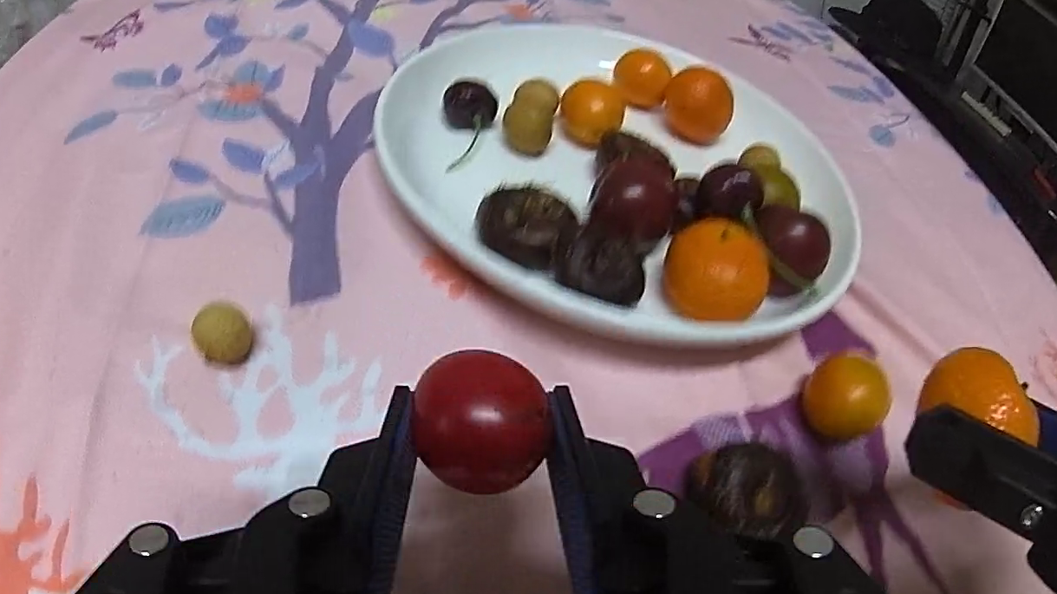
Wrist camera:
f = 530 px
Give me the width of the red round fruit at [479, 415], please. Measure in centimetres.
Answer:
Just about 2.9 centimetres.
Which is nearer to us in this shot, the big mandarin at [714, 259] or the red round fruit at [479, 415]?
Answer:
I'd say the red round fruit.
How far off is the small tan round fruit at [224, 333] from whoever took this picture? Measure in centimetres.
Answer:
Roughly 17.6 centimetres from the viewpoint.
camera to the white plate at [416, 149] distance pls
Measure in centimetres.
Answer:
Maybe 25.2 centimetres.
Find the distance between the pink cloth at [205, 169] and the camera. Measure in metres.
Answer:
0.253 metres.
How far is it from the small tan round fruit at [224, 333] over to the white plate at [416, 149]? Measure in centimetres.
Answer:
Looks like 12.7 centimetres.
